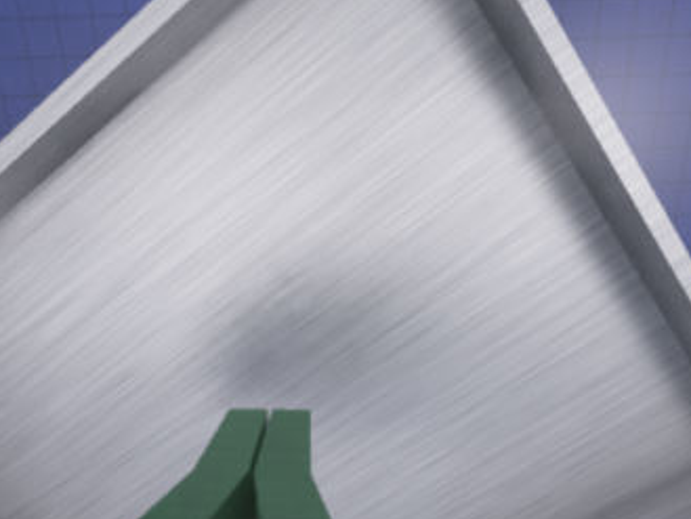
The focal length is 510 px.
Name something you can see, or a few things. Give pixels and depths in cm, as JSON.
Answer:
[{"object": "tray", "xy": [332, 261], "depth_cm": 15.4}]

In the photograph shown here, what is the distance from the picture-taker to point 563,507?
173 millimetres

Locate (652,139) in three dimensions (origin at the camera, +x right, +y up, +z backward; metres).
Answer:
(0.087, 0.034, -0.146)

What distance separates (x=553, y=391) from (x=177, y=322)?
0.123 metres

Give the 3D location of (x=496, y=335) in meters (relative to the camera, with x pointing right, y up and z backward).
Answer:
(0.048, -0.024, -0.158)

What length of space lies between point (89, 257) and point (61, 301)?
0.058 ft

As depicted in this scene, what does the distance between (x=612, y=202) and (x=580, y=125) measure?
0.026 meters

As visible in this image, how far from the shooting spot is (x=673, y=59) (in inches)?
5.57

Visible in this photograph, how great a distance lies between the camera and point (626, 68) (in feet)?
0.467

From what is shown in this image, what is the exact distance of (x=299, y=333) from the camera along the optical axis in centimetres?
16.0

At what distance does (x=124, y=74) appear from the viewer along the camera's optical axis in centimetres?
12.5

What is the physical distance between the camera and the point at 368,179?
0.485 ft

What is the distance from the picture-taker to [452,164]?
0.146 meters

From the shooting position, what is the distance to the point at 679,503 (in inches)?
6.35
